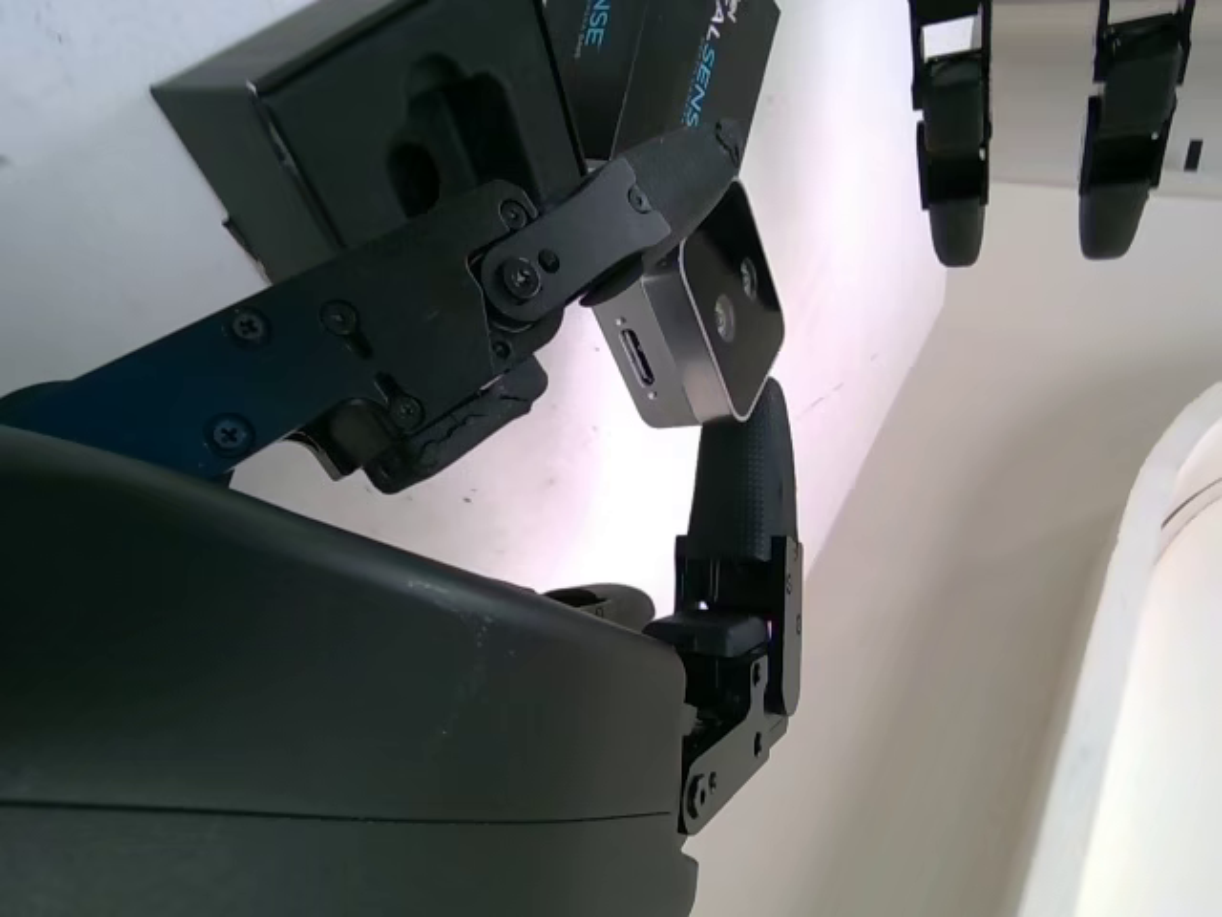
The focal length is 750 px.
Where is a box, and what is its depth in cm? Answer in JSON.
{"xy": [358, 113], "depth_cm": 15.1}
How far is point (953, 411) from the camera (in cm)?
113.1
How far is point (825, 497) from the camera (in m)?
0.680
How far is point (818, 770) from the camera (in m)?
0.894
